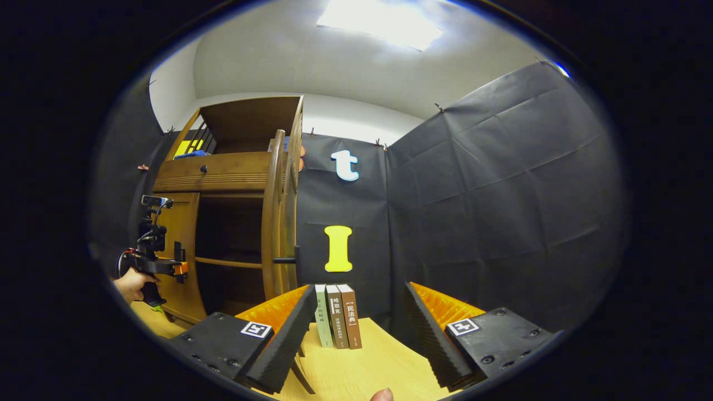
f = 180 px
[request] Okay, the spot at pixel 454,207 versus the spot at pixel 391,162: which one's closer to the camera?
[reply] spot at pixel 454,207
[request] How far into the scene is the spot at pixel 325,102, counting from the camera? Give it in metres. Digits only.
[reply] 2.05
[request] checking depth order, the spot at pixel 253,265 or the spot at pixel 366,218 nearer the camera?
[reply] spot at pixel 253,265
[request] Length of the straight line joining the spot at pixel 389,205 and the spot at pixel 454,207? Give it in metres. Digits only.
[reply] 0.57
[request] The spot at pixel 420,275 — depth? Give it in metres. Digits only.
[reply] 0.92
